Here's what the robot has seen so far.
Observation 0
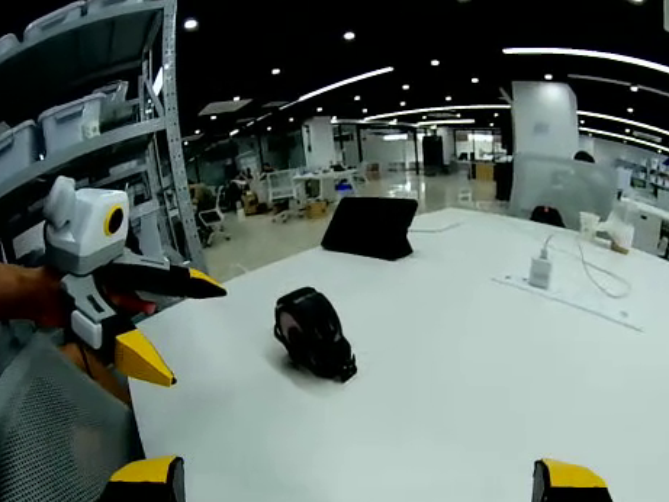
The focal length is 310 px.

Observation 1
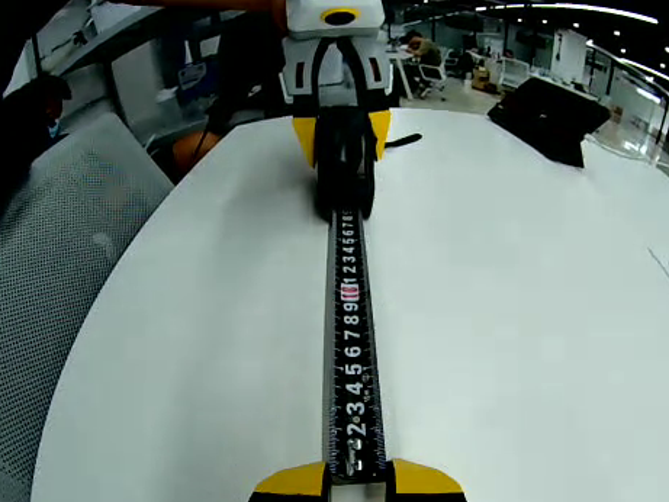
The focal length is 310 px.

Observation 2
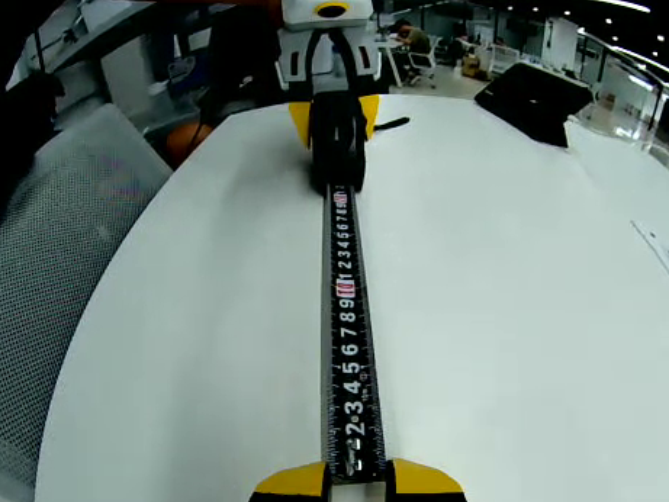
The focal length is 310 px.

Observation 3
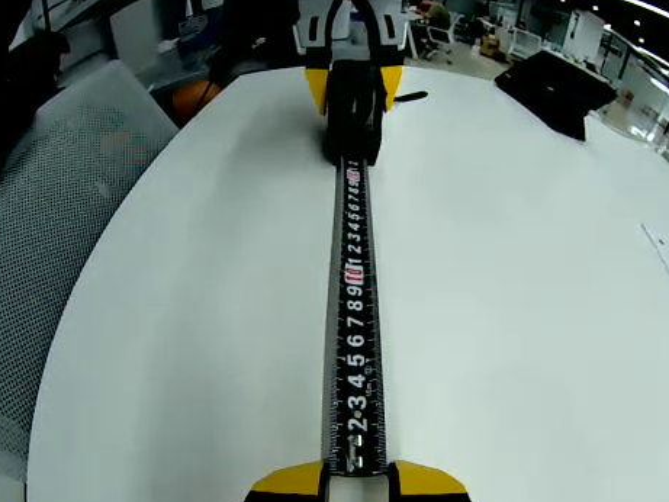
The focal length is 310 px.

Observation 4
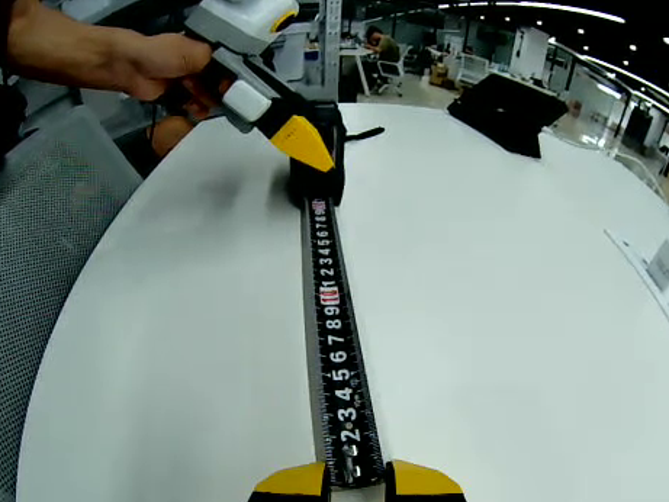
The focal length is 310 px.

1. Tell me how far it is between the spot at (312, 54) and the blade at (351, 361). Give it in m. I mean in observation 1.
0.25 m.
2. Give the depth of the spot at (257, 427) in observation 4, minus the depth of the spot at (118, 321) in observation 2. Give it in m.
-0.06 m.
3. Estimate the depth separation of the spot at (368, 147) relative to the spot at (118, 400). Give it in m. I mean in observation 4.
0.25 m.
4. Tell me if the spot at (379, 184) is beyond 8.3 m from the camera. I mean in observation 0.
No.
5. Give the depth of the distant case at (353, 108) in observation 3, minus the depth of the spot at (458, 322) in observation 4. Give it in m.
0.05 m.
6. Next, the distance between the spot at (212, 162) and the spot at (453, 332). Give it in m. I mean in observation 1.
0.40 m.
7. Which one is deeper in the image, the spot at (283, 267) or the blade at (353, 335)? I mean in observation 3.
The spot at (283, 267).
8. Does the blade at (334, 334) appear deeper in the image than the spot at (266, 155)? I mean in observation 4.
No.
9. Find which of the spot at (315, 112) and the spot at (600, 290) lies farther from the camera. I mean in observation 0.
The spot at (315, 112).
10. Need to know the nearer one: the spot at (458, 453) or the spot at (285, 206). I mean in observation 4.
The spot at (458, 453).
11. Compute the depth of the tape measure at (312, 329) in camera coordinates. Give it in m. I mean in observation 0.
0.30 m.
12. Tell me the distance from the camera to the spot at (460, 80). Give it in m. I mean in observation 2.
4.20 m.
